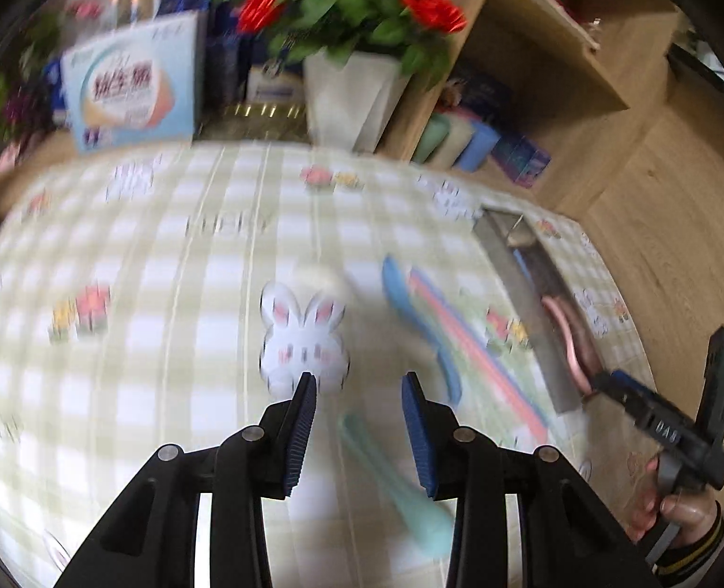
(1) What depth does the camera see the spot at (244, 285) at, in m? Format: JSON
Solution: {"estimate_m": 0.24}
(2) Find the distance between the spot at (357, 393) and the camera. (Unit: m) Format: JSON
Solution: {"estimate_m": 0.21}
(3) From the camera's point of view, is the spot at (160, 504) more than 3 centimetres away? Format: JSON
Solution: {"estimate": true}
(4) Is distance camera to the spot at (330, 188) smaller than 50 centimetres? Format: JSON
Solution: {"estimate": true}
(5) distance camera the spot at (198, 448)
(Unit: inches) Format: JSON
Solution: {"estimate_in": 6}
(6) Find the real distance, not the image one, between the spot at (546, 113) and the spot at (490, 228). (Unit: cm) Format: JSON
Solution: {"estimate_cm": 53}
